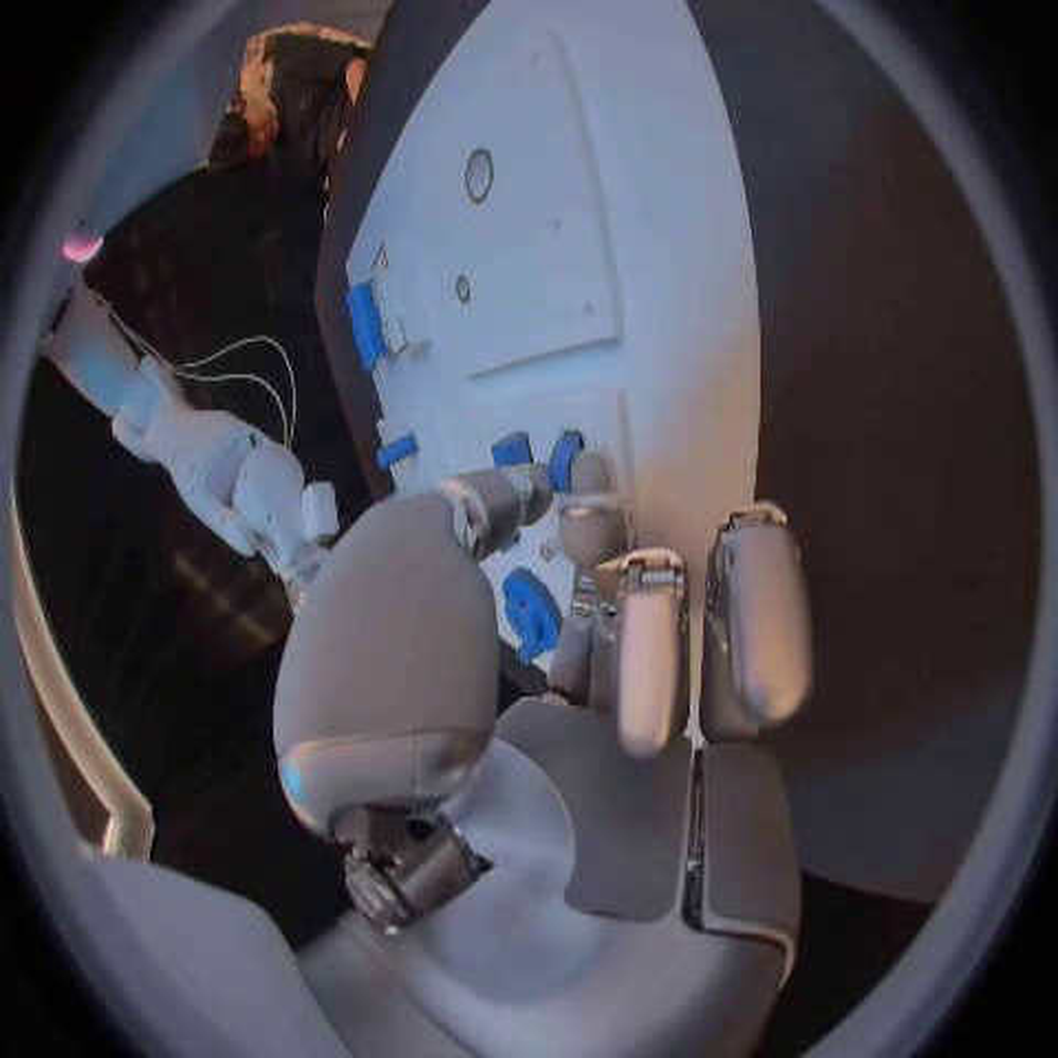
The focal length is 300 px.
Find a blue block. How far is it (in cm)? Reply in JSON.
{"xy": [362, 307], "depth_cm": 21.6}
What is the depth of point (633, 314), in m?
0.10
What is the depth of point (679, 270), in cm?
8.0
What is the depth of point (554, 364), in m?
0.13
